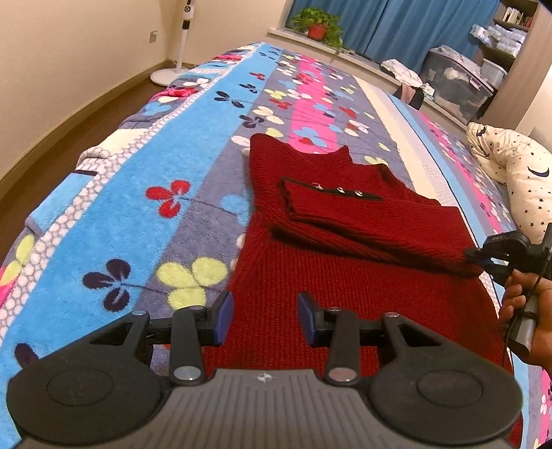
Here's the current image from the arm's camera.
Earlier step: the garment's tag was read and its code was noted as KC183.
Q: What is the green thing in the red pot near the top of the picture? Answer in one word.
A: Plant
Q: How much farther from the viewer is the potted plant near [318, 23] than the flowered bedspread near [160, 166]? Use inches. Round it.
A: 50
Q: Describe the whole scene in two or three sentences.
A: A dark red knit garment is spread on a bed covered in a striped, flower-patterned spread, and a hand at the right holds a black gripping tool against it. Another black gripper is in the foreground. Behind the bed are a blue curtain, a potted plant, a plastic storage bin and some shelves.
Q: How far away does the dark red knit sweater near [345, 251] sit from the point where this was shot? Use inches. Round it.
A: 13
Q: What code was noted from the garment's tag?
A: The code was KC183.
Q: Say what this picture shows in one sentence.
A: A dark red sweater lies partly folded on a bed with a colorful flowered cover, with black gripper jaws in the foreground.
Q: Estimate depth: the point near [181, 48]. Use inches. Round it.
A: 59
